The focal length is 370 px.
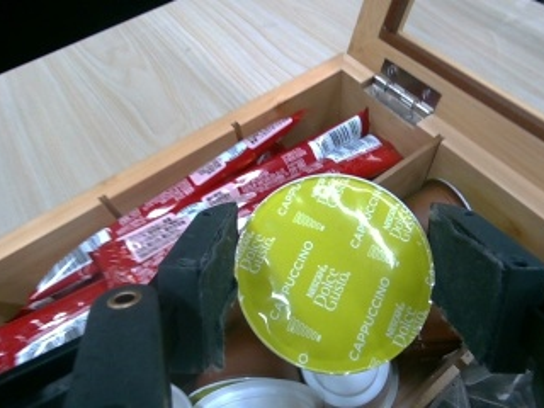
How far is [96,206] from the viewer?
16.8 cm

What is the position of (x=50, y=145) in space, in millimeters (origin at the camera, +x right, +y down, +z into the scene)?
(-173, -46, 302)

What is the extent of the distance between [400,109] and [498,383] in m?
0.126

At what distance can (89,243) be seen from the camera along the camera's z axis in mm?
167

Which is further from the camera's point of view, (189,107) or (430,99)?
(189,107)

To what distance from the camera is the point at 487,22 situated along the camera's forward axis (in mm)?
328

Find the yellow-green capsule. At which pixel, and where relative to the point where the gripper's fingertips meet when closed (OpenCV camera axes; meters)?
(334, 274), offset (-0.003, 0.009, -0.029)

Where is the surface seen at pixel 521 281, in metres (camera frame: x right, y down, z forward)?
(0.045, 0.014, 0.063)

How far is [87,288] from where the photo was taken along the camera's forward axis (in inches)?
5.89

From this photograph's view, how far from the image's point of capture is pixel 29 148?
303mm

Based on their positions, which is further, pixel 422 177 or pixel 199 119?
pixel 199 119

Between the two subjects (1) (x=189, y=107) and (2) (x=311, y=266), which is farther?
(1) (x=189, y=107)

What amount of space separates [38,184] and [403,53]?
0.263m

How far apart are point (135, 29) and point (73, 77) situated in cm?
8.1

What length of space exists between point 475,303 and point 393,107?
0.432ft

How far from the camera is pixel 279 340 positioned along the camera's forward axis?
0.272 ft

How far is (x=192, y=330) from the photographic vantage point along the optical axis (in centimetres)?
7.0

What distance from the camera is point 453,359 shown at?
12.1 centimetres
